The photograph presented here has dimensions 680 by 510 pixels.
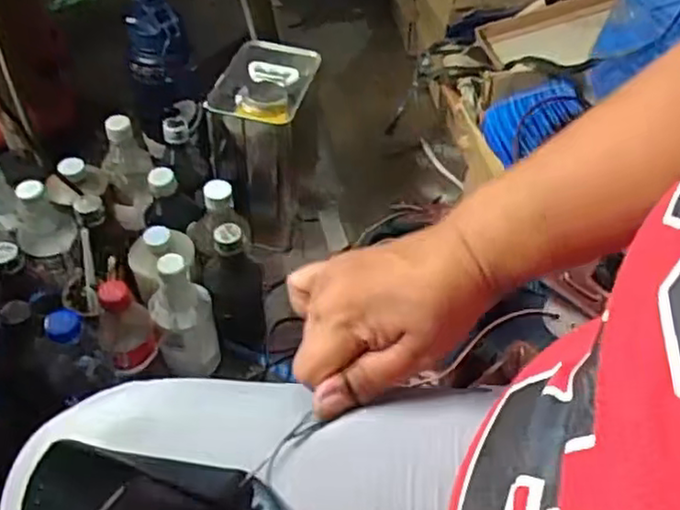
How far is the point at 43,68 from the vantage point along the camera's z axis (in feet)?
3.893

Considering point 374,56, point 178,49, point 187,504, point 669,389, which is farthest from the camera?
point 374,56

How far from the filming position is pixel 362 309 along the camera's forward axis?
0.337m

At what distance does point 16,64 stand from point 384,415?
105.0 centimetres

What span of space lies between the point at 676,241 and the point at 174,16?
2.563 feet

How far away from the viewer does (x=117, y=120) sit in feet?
2.788

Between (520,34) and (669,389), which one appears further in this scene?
(520,34)

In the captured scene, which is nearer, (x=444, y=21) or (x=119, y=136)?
(x=119, y=136)

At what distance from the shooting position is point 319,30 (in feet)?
4.087

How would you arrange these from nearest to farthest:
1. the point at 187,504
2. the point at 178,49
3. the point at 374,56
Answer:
the point at 187,504 → the point at 178,49 → the point at 374,56

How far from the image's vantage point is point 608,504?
14.3 centimetres

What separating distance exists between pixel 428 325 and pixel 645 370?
18.1 centimetres

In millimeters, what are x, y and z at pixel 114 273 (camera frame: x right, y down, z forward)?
(-245, 21, 759)

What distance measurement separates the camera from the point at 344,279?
0.347 m

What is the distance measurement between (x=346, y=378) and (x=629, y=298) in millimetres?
185

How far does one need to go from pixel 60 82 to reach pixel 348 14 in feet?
1.824

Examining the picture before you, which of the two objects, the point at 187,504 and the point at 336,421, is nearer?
the point at 187,504

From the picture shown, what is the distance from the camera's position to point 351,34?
1251mm

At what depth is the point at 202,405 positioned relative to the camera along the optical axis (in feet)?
1.159

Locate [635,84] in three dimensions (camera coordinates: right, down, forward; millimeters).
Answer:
(147, -84, 338)

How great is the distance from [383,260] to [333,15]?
3.806ft

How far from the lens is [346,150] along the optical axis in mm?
1091

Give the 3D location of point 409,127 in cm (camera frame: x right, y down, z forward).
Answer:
(11.3, -20.5, 111.0)
